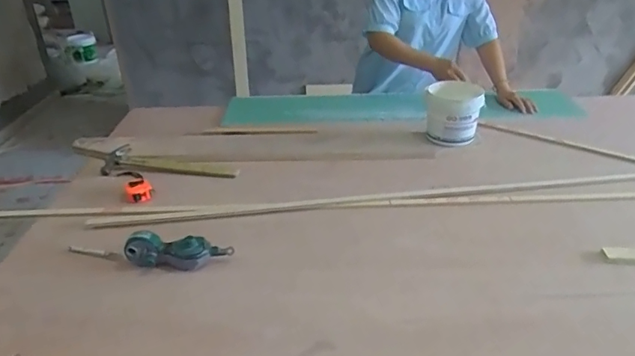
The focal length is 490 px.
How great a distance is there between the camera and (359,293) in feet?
3.087

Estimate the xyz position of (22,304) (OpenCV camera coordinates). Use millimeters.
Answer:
(-531, 228, 881)

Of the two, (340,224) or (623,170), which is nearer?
(340,224)

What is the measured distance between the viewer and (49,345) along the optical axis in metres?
0.817

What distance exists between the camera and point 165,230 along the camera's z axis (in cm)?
108.4

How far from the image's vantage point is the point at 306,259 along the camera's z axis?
39.57 inches

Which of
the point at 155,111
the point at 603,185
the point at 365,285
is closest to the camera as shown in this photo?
the point at 365,285

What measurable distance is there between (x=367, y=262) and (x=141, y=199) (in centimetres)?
57.9

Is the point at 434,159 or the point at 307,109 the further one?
the point at 307,109

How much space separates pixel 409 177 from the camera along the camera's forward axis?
1.354m

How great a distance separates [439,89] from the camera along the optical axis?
1440mm

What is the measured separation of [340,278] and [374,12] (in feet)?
3.558

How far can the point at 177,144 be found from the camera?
144.6 cm

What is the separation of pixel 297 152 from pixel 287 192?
0.198 meters

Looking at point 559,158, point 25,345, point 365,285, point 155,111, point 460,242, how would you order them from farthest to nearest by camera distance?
point 155,111, point 559,158, point 460,242, point 365,285, point 25,345

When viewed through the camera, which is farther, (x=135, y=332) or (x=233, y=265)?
(x=233, y=265)

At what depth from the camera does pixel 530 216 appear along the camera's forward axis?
44.66 inches

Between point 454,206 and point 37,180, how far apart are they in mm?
2243

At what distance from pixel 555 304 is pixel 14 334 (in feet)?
3.137

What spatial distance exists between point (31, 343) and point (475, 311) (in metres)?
0.772

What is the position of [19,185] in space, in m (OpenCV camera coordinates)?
(-1.500, 0.040, 2.473)

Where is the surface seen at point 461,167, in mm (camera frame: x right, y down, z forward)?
(401, -28, 1366)

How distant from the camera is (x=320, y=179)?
129.0 cm
